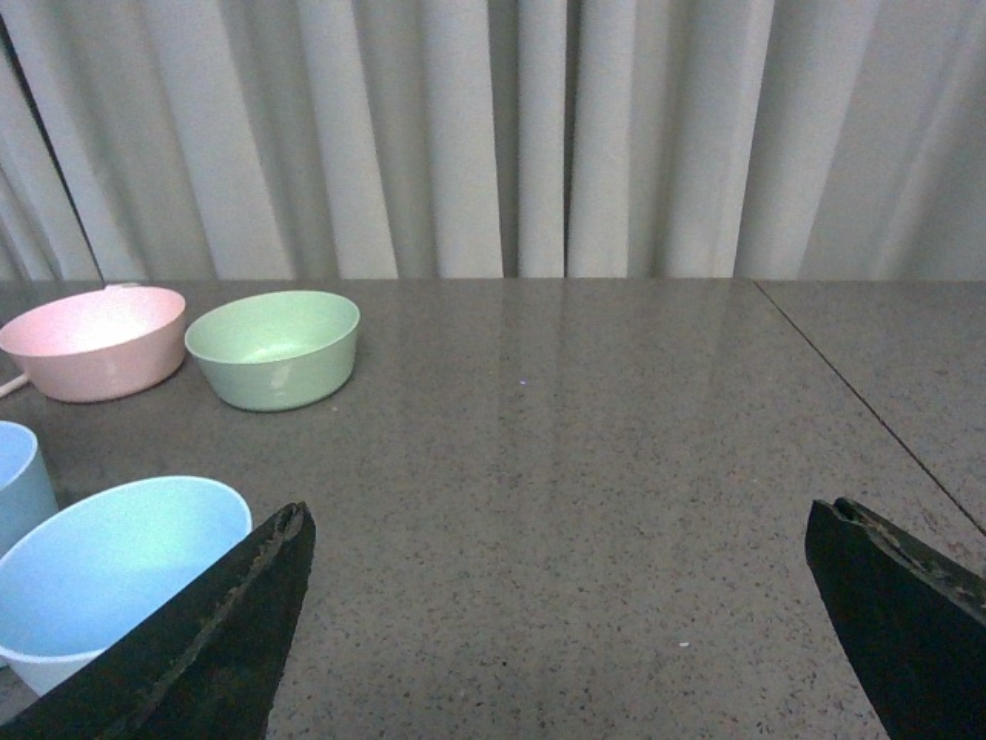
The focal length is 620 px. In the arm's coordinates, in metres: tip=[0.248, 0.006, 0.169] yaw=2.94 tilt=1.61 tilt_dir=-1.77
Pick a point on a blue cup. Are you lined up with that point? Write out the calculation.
Blue cup: at (108, 571)
Going straight down, the gripper lands: below the image
Offset right in the image ≈ -0.156 m
Offset up in the image ≈ 0.090 m
Image right, in the arm's axes = (cos(yaw), sin(yaw)) = (cos(2.94), sin(2.94)) = (-0.980, 0.200)
Image up, in the arm's axes = (-sin(yaw), cos(yaw)) = (-0.200, -0.980)
Move = offset right * image right + offset up * image up = -0.156 * (-0.980, 0.200) + 0.090 * (-0.200, -0.980) = (0.135, -0.119) m
Target = tip + move = (0.248, 0.006) + (0.135, -0.119) = (0.383, -0.113) m
Length of the move = sqrt(0.135^2 + (-0.119)^2) = 0.180 m
Lined up (within 0.02 m)? 0.180 >= 0.02, so no
